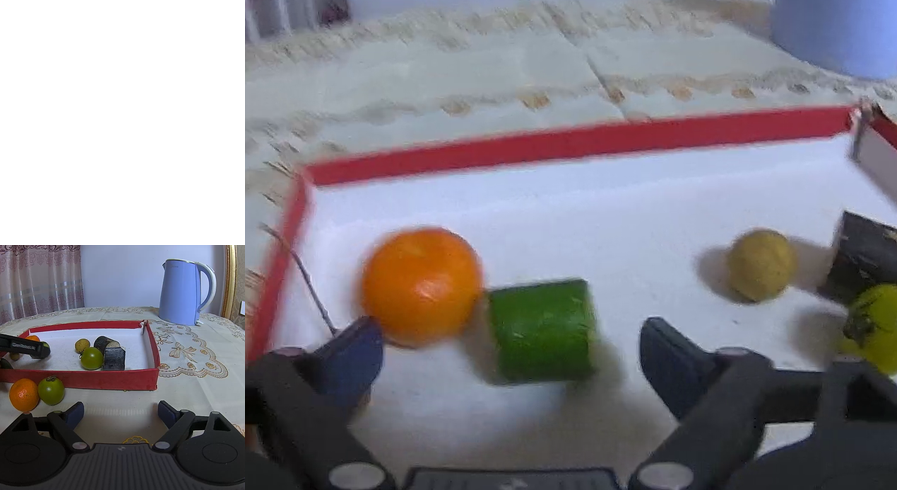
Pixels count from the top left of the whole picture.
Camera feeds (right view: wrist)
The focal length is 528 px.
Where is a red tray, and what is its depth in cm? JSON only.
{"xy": [578, 140], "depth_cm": 24.7}
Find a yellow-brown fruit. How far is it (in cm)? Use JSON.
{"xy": [761, 264], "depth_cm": 18.3}
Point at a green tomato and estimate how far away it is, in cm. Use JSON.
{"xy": [887, 328], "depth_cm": 14.2}
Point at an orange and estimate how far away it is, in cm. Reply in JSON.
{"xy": [422, 284], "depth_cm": 17.0}
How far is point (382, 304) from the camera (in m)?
0.170
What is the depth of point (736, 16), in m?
0.516
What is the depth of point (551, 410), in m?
0.161
